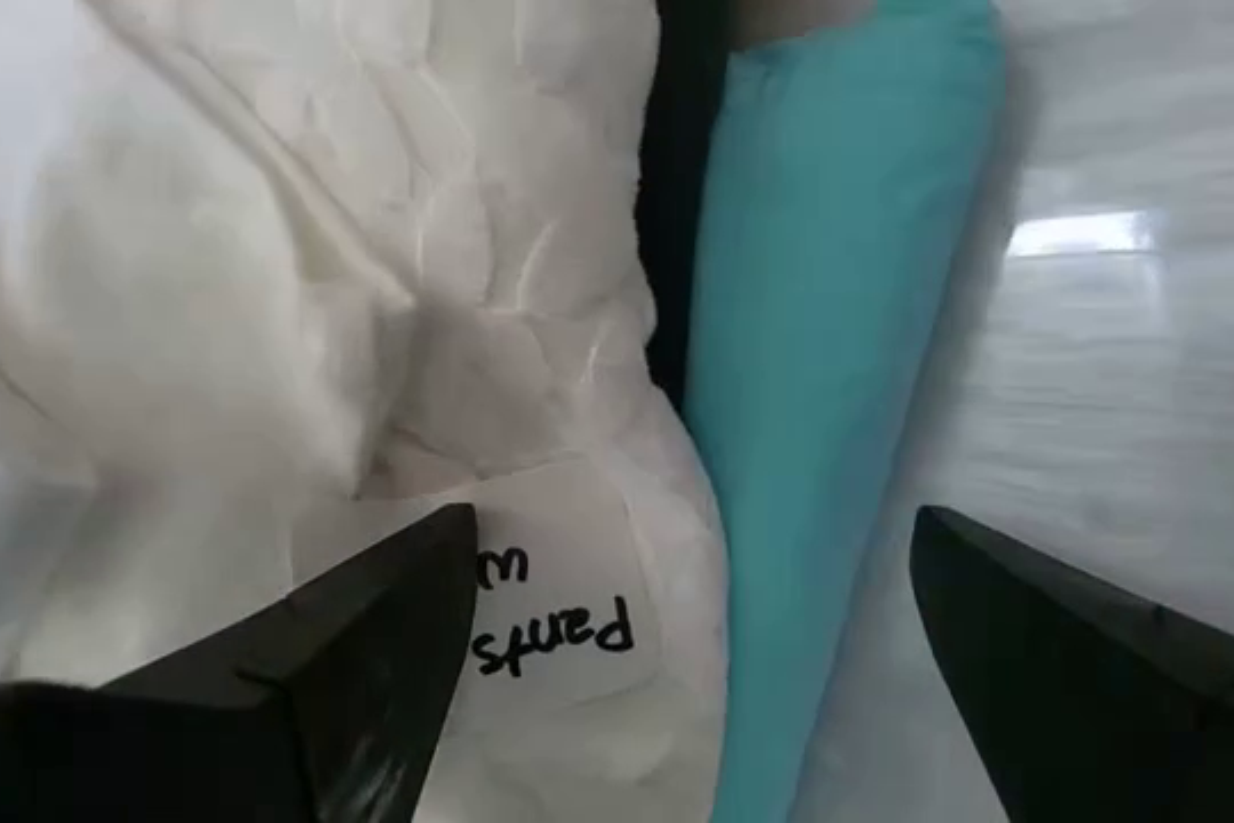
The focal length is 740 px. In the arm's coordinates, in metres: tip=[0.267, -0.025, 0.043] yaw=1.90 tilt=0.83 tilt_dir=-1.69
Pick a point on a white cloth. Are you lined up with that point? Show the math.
White cloth: pixel (554, 618)
Going straight down, the gripper lands at: (694, 539)
Gap right in the picture ≈ -0.011 m
Gap up in the picture ≈ -0.010 m
Picture right, in the arm's axes = (cos(yaw), sin(yaw)) = (cos(1.90), sin(1.90)) = (-0.323, 0.946)
Picture up, in the arm's axes = (-sin(yaw), cos(yaw)) = (-0.946, -0.323)
Move = gap right × picture right + gap up × picture up = -0.011 × (-0.323, 0.946) + (-0.010) × (-0.946, -0.323) = (0.013, -0.007) m
Goal = tip + move = (0.267, -0.025) + (0.013, -0.007) = (0.280, -0.032) m
Distance to move = √(0.013² + (-0.007)²) = 0.015 m
Lined up (within 0.02 m)? 0.015 < 0.02, so yes
